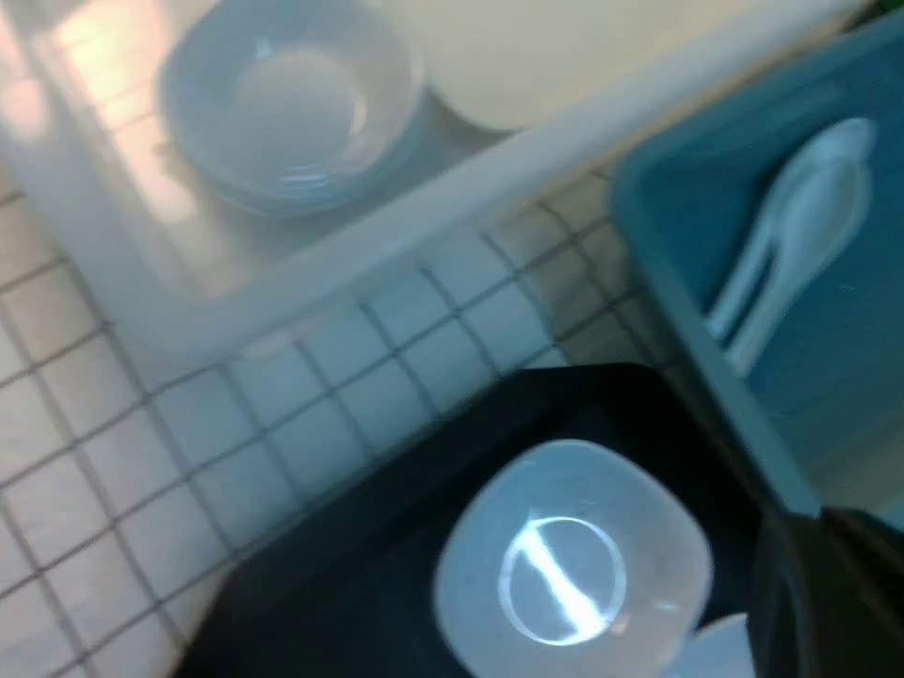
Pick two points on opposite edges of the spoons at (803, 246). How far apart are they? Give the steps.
Actual size ≈ 5.0 cm
Endpoints: (758, 212), (828, 265)
Size in pixels = √((828 − 758)² + (265 − 212)²) = 88 px
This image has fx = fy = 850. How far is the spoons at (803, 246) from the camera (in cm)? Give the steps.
Distance from the camera = focal length × actual size ÷ size in pixels = 850 × 5.0 ÷ 88 = 48.3 cm
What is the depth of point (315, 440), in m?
0.445
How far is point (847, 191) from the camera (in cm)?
49.7
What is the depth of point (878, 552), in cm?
9.7
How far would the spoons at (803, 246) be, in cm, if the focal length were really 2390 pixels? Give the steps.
Distance from the camera = focal length × actual size ÷ size in pixels = 2390 × 5.0 ÷ 88 = 135.8 cm
